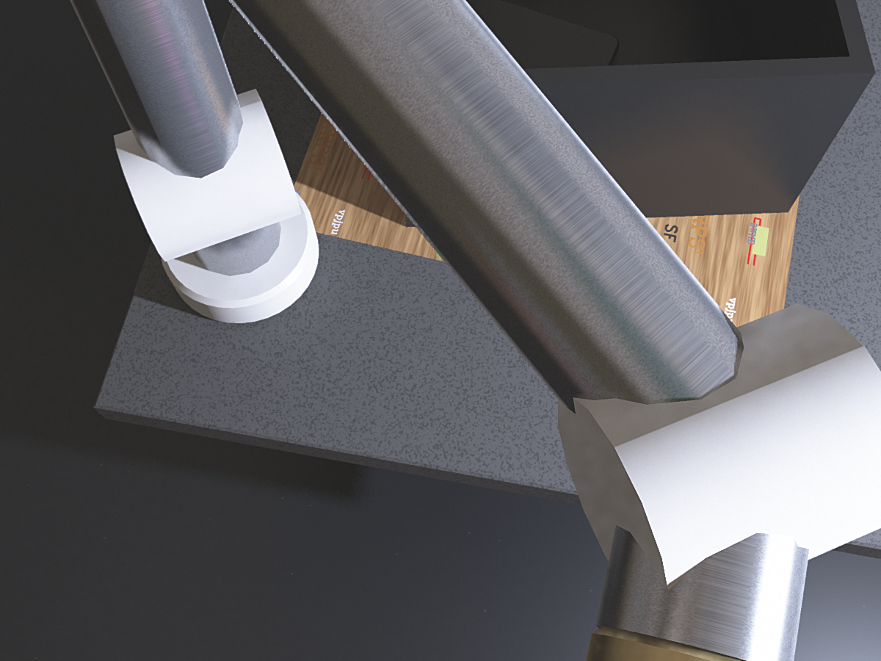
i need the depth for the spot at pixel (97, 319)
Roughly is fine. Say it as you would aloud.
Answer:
Fifty-five inches
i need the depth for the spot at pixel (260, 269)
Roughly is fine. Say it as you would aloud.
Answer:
Twenty-eight inches
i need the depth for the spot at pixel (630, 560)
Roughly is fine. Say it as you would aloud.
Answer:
Thirteen inches
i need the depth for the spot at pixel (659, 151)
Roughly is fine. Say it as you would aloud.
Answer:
Twenty-six inches
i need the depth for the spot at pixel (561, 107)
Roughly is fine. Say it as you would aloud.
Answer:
Twenty-four inches
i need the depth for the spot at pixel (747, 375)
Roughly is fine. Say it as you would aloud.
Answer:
Thirteen inches
